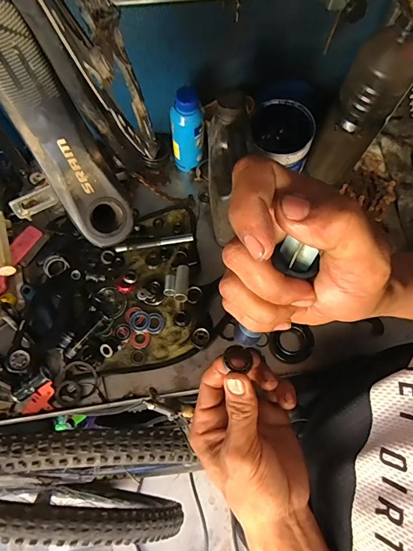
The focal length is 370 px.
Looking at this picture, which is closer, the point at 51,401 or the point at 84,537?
the point at 51,401

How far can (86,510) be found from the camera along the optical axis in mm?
657

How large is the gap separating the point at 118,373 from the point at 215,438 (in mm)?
261

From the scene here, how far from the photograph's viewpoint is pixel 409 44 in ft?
1.290

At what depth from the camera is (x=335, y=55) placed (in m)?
0.535

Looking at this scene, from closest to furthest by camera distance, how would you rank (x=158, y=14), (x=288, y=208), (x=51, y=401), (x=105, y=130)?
1. (x=288, y=208)
2. (x=105, y=130)
3. (x=158, y=14)
4. (x=51, y=401)

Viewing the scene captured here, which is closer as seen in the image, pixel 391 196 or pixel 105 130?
pixel 105 130

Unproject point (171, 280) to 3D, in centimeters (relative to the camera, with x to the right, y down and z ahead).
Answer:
(-5.3, 0.8, 54.7)

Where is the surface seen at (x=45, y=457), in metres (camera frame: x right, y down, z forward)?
(-0.282, 0.319, 0.642)

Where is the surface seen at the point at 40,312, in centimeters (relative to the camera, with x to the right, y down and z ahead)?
(-23.9, 5.4, 52.7)

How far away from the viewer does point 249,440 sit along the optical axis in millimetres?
268

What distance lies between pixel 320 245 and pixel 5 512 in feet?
2.335

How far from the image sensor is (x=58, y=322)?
528mm

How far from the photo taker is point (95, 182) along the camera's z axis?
28.0 centimetres

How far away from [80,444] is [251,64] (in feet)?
2.269

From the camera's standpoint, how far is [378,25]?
0.481 m

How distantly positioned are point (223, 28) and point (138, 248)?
327 millimetres

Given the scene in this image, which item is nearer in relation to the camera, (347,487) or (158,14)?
(347,487)

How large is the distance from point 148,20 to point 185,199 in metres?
0.248

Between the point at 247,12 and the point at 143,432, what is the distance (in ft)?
2.315

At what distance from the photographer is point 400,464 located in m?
0.255

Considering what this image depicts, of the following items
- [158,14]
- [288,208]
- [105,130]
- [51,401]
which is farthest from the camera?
[51,401]

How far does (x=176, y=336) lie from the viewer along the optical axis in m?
0.529
